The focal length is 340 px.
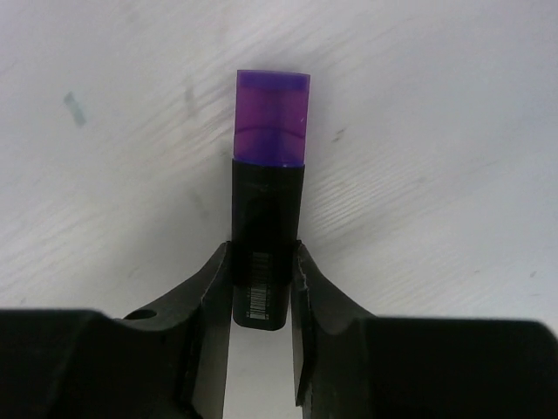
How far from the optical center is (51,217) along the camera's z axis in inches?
5.79

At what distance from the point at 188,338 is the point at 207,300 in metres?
0.022

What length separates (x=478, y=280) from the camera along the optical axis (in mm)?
160

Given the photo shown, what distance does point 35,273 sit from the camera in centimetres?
15.5

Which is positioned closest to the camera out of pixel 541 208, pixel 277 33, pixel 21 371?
pixel 21 371

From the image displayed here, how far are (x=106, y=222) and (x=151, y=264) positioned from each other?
2.6cm

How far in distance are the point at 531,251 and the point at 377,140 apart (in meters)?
0.091

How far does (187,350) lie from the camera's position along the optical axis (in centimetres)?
6.3

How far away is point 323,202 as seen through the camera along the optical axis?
0.147 m

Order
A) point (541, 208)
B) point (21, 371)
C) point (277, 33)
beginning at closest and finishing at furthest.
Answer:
point (21, 371)
point (277, 33)
point (541, 208)

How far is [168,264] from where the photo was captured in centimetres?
15.5

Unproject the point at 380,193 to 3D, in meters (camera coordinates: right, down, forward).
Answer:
(0.043, -0.009, 0.146)

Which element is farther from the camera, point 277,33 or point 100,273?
point 100,273

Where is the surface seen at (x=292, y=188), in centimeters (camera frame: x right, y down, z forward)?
(0.5, -1.0, 13.0)

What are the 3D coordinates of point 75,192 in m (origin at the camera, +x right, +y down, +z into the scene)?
(-0.087, -0.009, 0.144)

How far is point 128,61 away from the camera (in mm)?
129

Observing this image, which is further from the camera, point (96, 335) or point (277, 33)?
point (277, 33)

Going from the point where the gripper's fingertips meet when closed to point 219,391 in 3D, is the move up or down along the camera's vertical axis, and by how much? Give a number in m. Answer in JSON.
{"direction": "down", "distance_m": 0.036}

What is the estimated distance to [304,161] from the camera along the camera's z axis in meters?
0.141

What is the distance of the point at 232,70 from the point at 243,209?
54 millimetres

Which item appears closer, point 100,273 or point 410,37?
point 410,37

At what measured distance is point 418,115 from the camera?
5.38 inches

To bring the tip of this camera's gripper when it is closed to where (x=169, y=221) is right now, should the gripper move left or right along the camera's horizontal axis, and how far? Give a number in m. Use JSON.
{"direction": "left", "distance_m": 0.041}

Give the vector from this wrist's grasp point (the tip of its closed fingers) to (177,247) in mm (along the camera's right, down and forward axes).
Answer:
(-39, -2, 3)

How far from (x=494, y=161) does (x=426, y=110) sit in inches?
1.49

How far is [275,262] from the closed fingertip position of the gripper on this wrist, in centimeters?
1.4
